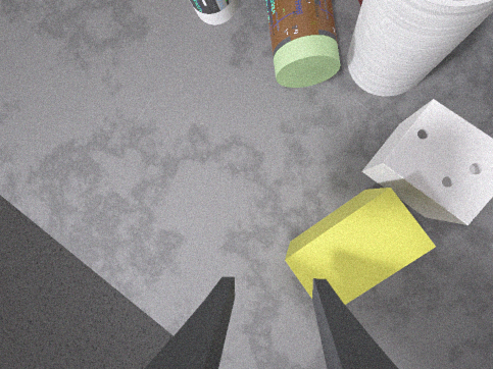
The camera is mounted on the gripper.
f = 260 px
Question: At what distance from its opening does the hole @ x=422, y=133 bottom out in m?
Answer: 0.009

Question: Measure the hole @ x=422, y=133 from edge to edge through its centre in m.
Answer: 0.007

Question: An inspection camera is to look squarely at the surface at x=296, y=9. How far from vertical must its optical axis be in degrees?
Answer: 8

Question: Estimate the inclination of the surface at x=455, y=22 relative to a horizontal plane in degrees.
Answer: 90

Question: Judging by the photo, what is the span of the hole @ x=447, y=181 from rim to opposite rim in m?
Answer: 0.007

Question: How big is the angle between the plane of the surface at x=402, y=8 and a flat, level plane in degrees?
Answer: 90

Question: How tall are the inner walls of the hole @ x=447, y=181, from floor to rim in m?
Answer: 0.004

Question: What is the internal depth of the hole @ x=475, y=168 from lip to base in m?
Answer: 0.007

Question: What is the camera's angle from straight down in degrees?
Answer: 13

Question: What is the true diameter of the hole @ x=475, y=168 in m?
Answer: 0.007

